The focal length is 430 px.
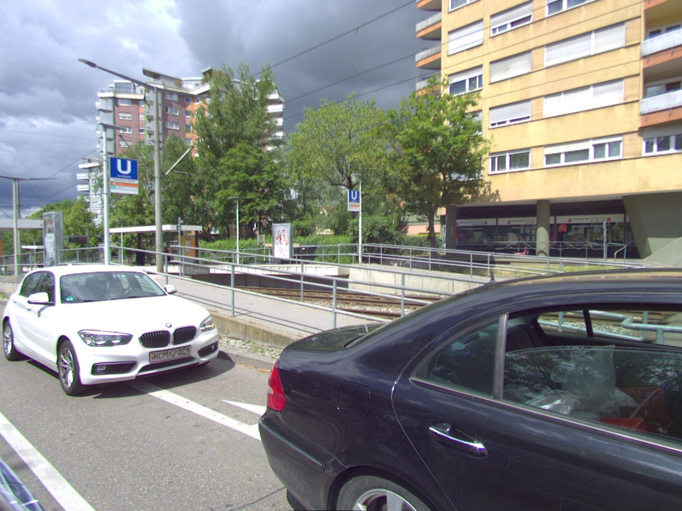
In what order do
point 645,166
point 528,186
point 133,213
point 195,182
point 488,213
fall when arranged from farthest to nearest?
1. point 133,213
2. point 195,182
3. point 488,213
4. point 528,186
5. point 645,166

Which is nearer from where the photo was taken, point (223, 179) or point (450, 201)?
point (450, 201)

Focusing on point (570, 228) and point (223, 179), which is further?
point (223, 179)

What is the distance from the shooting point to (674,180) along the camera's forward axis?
20551 millimetres

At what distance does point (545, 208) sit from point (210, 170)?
42823mm

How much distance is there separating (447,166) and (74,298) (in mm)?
21344

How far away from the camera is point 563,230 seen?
1086 inches

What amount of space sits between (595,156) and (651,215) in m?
4.01

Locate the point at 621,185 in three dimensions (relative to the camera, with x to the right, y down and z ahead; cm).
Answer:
(1430, -348, 2201)

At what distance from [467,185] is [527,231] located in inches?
278

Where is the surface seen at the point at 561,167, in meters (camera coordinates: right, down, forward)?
(12.26, -4.79, 24.00)

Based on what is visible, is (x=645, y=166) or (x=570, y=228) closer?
(x=645, y=166)

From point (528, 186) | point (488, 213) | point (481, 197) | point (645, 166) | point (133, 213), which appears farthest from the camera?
point (133, 213)

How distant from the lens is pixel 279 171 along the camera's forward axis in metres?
53.5

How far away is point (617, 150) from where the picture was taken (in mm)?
22368

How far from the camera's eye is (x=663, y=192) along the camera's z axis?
21.9 meters

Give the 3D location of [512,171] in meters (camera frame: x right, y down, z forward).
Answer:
(10.35, -4.92, 25.83)

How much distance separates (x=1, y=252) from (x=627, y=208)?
32.9 m

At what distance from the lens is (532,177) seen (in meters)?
25.0

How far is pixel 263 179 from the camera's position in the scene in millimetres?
50321

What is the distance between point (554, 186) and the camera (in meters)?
24.2

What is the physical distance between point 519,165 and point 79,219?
68983 mm

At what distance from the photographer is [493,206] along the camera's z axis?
29306mm
